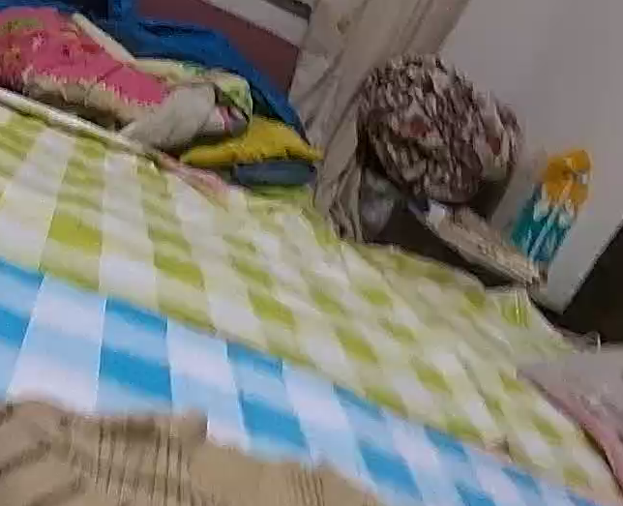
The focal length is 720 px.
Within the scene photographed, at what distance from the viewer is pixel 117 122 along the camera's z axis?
1.635 m

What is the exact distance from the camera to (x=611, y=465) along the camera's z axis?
0.915 m

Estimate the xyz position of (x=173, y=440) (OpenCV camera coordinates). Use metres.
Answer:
(-0.079, 0.107, 0.401)

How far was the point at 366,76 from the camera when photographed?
2184mm

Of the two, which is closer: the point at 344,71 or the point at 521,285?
the point at 521,285

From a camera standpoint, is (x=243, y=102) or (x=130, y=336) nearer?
(x=130, y=336)

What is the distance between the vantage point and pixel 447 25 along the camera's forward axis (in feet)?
7.897

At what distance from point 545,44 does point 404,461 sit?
2.099 metres

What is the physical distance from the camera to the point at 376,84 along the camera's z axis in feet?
6.982

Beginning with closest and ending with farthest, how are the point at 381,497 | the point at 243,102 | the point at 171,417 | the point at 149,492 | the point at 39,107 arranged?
1. the point at 149,492
2. the point at 171,417
3. the point at 381,497
4. the point at 39,107
5. the point at 243,102

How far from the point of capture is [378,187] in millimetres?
2191

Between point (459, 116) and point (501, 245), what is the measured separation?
1.440 feet

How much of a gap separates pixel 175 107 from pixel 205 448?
139.1cm

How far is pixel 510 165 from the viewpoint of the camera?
2.176 metres

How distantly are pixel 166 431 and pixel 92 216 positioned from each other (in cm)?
40.3

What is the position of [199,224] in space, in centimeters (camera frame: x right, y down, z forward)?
(-14.7, -3.9, 95.4)

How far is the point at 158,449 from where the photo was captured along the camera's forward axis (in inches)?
15.17

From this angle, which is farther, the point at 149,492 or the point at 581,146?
the point at 581,146

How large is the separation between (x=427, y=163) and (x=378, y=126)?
18.4cm

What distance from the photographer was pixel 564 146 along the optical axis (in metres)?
2.128

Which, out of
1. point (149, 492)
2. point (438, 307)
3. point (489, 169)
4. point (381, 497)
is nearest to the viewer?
point (149, 492)

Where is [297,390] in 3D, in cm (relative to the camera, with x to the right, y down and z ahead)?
(-1.2, 11.7, 61.3)

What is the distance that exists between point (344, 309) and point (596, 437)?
0.412 m
